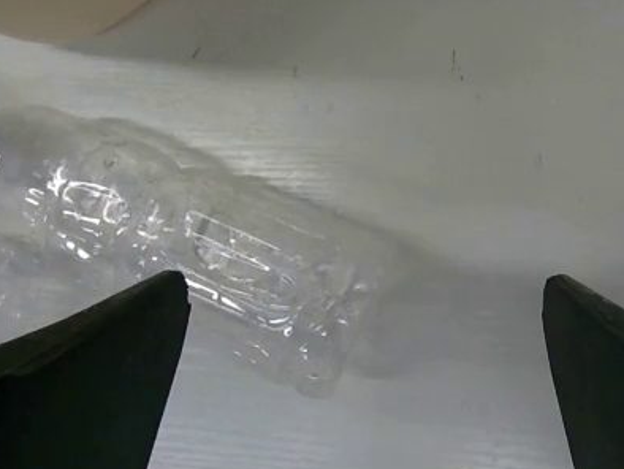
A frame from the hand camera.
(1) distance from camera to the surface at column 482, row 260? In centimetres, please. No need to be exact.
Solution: 26 cm
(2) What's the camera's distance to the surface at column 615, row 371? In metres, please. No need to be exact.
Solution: 0.10 m
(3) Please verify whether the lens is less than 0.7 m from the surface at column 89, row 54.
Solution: yes
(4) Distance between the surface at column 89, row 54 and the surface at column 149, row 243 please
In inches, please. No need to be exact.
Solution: 4 in
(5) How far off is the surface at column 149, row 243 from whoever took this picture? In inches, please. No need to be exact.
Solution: 12 in
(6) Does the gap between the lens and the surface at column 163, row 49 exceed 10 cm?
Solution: yes
